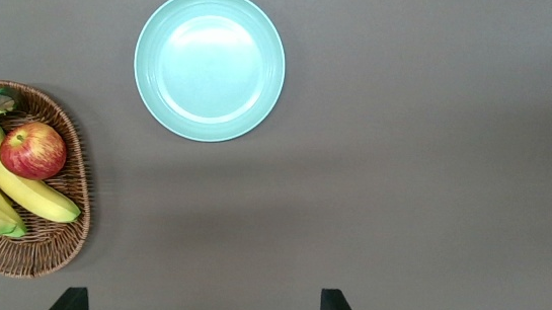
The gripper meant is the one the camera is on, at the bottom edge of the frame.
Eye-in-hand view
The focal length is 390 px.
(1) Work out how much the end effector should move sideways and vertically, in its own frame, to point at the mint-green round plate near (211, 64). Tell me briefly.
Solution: You'd move 1.7 cm left and 14.3 cm up.
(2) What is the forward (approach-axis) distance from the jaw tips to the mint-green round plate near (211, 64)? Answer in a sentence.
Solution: The gripper's remaining advance to be level with the mint-green round plate near (211, 64) is 38.1 cm.
